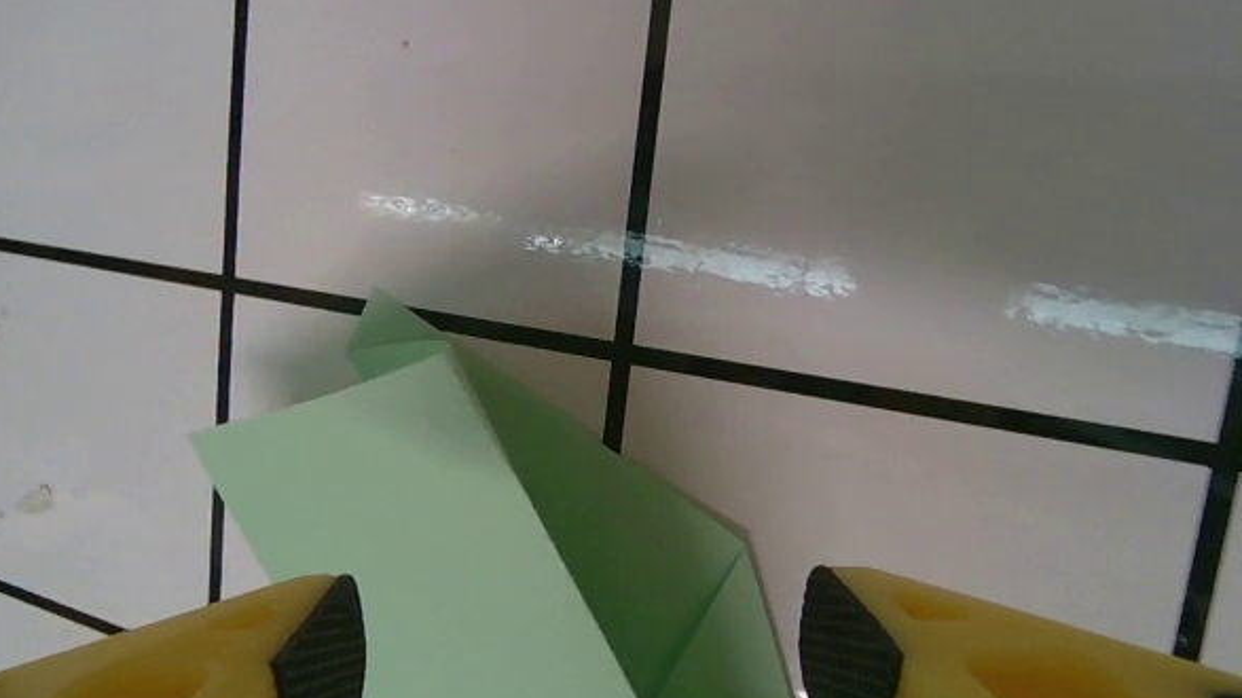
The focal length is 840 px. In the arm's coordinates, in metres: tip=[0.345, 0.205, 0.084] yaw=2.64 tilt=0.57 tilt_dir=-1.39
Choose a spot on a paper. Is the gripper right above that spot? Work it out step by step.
Paper: pixel (572, 646)
Going straight down, the gripper lands at: (718, 474)
Error right in the picture ≈ -0.016 m
Error up in the picture ≈ -0.023 m
Picture right, in the arm's axes = (cos(yaw), sin(yaw)) = (cos(2.64), sin(2.64)) = (-0.877, 0.481)
Picture up, in the arm's axes = (-sin(yaw), cos(yaw)) = (-0.481, -0.877)
Move = error right × picture right + error up × picture up = -0.016 × (-0.877, 0.481) + (-0.023) × (-0.481, -0.877) = (0.025, 0.012) m
Target = tip + move = (0.345, 0.205) + (0.025, 0.012) = (0.370, 0.217) m
Length of the move = √(0.025² + 0.012²) = 0.028 m
Lined up (within 0.02 m)? 0.028 ≥ 0.02, so no
